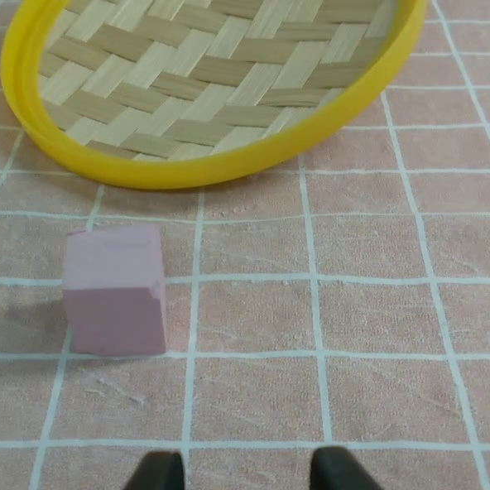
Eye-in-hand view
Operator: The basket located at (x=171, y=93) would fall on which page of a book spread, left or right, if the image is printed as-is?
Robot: left
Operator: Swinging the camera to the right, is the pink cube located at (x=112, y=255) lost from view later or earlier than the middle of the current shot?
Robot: earlier
